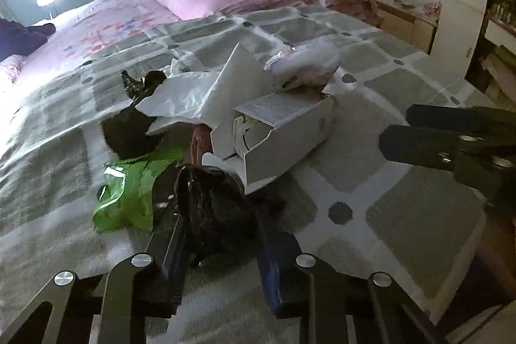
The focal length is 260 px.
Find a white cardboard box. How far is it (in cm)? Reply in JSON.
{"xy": [284, 132], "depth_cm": 14.2}
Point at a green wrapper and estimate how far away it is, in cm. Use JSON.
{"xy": [128, 195], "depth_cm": 14.5}
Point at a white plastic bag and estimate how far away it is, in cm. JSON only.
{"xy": [308, 60], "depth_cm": 15.9}
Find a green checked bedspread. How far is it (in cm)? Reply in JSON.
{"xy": [366, 190], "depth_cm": 15.5}
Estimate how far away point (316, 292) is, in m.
0.062
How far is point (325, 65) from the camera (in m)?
0.157
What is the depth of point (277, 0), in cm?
67.5
